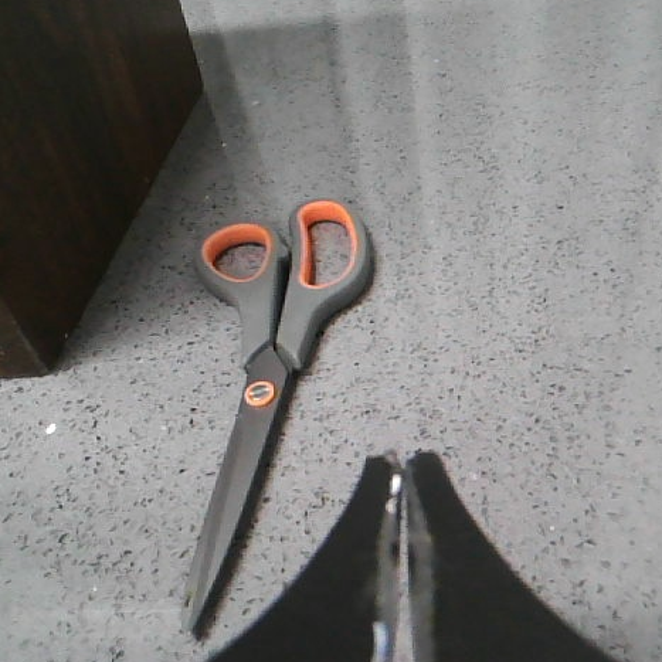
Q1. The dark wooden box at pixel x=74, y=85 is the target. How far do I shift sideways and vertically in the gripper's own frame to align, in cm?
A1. To line the gripper up with the dark wooden box at pixel x=74, y=85 in its own frame, it should move 13.6 cm left and 5.8 cm up.

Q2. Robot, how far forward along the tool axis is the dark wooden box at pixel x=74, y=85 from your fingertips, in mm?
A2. The dark wooden box at pixel x=74, y=85 is 214 mm ahead.

